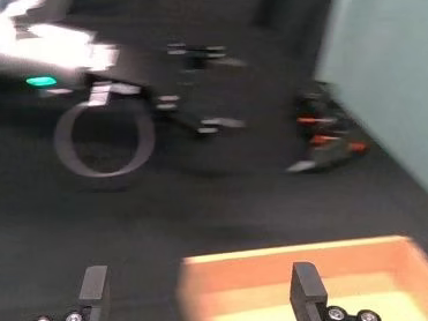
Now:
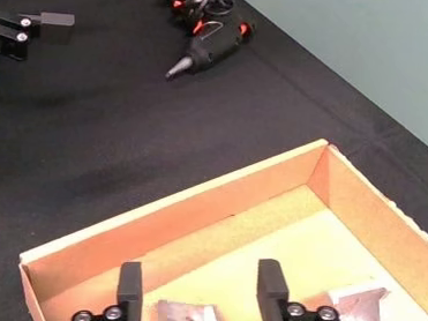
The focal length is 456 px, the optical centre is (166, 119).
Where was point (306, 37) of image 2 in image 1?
[423, 163]
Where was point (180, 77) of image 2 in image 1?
[302, 174]
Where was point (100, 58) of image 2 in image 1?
[243, 151]
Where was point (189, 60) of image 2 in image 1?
[312, 163]
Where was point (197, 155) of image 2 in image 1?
[305, 231]
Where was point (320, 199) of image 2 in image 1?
[397, 283]
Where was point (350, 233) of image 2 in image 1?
[417, 312]
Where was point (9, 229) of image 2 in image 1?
[174, 248]
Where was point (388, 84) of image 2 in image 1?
out of view
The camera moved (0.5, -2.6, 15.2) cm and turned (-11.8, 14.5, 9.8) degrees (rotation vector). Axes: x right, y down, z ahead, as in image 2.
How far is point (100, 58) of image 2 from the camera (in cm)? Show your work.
Match in image 1: (243, 151)
Lens distortion: small
Without the rotation = (243, 151) rotated by (11.8, -14.5, -9.8) degrees = (123, 53)
Shift in x = 123 - 100 = 23 px
Pixels from centre = 123 - 166 = -43 px
Depth = (focal length * move right - pixels from centre * move ahead) / shift = (456 * 0.5 - (-43) * 15.2) / 23 = (228 - (-653.6)) / 23 = 881.6 / 23 = 38.3 cm
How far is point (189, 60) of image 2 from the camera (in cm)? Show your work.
Match in image 1: (312, 163)
Lens distortion: small
Without the rotation = (312, 163) rotated by (11.8, -14.5, -9.8) degrees = (190, 54)
Shift in y = 54 - 60 = -6 px, too small to triangulate
Estimated depth ~ 38.8 cm
